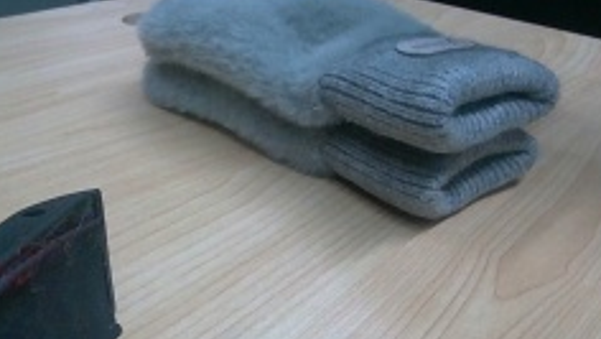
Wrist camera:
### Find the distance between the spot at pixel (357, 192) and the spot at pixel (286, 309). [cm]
~8.3 cm

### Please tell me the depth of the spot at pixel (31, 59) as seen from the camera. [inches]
I'd estimate 15.8 in.

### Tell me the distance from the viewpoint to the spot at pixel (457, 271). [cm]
The depth is 20.3 cm.

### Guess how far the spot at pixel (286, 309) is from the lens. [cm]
Looks like 18.4 cm.

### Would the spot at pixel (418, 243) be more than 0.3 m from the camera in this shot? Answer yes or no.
no

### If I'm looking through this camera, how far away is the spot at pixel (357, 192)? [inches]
It's about 9.9 in away.

